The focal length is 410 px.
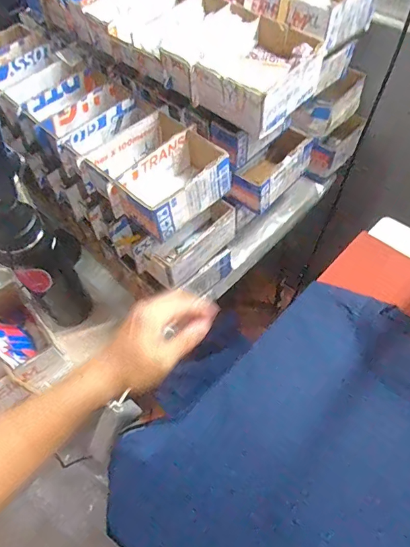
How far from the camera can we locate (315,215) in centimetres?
96.3

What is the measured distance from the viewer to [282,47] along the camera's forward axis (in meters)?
0.676

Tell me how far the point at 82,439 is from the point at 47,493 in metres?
0.113

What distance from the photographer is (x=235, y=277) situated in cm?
81.5

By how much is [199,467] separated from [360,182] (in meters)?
0.705

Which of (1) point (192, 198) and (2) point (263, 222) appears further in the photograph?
(2) point (263, 222)

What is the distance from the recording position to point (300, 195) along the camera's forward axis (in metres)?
0.867

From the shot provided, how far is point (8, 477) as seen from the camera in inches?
14.30

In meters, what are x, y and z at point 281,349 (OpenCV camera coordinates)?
(0.098, 0.098, 0.529)

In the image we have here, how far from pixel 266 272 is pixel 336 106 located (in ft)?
1.280

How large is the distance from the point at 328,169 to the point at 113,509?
72.3 centimetres

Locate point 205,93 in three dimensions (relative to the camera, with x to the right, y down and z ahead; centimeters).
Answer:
(0.1, -27.9, 63.9)

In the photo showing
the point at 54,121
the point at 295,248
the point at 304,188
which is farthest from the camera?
the point at 295,248

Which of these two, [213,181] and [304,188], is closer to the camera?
[213,181]

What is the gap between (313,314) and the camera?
549mm

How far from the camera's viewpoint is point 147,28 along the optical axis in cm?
70.4

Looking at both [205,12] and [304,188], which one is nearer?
[205,12]

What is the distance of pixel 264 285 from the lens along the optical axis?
1.013 meters

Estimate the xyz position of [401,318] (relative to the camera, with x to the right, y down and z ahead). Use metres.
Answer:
(0.256, 0.058, 0.538)

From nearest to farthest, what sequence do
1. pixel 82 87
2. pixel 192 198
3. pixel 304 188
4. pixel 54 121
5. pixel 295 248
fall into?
pixel 192 198 → pixel 54 121 → pixel 82 87 → pixel 304 188 → pixel 295 248

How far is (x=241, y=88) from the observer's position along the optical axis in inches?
22.75

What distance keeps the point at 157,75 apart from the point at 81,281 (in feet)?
1.246

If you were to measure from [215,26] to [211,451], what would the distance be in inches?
25.99
